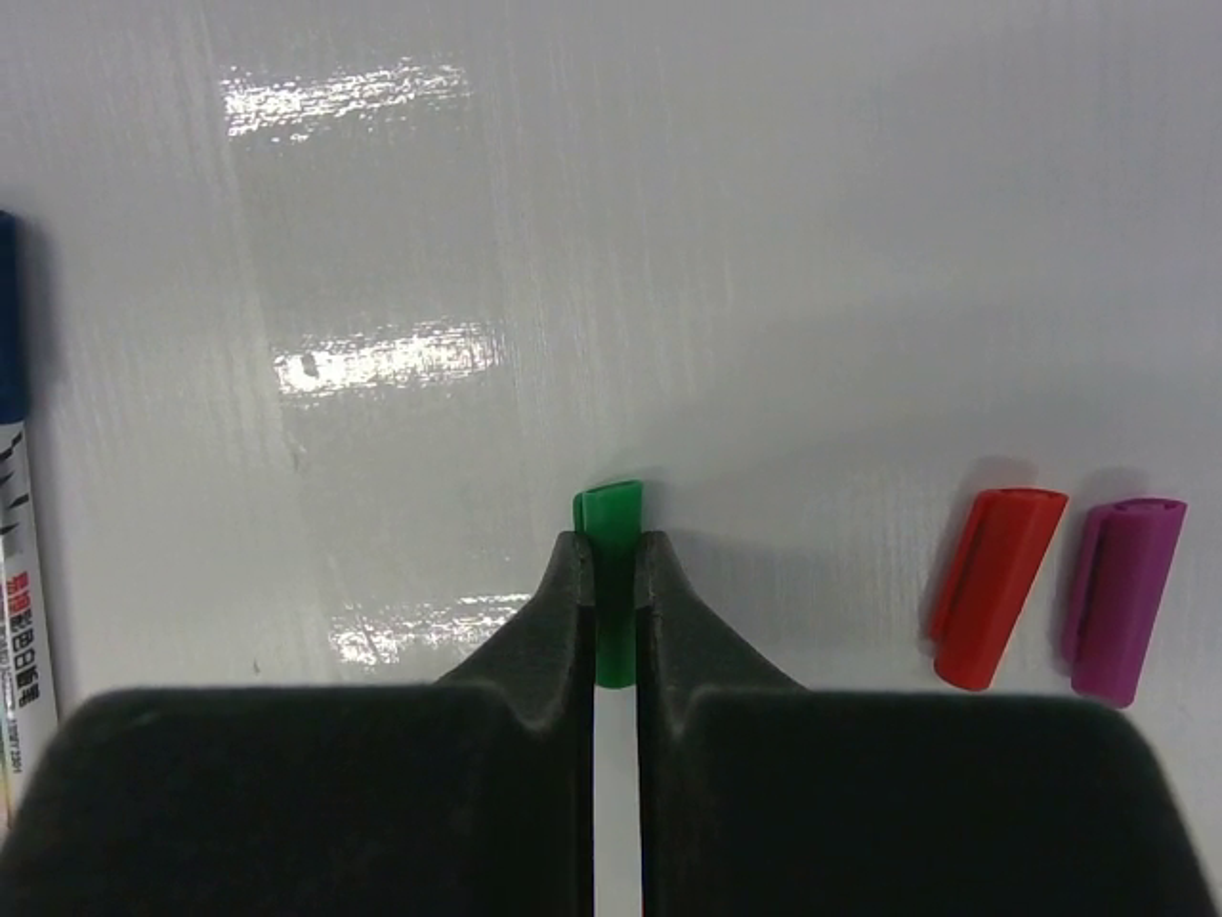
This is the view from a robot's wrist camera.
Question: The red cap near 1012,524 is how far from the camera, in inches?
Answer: It's roughly 5.4 in from the lens.

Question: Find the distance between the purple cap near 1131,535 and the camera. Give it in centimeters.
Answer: Roughly 13.7 cm from the viewpoint.

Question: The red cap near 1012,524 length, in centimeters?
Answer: About 4.1 cm, I think.

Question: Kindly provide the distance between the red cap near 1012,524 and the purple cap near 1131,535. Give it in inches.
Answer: Roughly 0.9 in.

